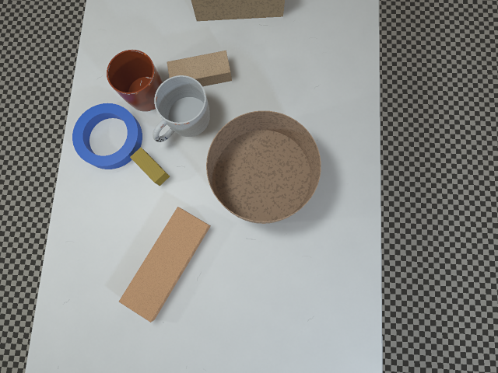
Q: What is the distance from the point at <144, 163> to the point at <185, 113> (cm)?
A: 11
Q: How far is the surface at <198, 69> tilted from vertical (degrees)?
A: 90
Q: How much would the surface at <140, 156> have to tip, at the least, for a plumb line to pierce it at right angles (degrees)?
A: 0
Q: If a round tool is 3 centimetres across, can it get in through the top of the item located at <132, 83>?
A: Yes.
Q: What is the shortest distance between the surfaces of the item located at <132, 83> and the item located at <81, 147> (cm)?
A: 1
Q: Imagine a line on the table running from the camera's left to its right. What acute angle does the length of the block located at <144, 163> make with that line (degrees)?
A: 45
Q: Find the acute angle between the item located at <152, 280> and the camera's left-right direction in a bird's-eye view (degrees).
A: 60
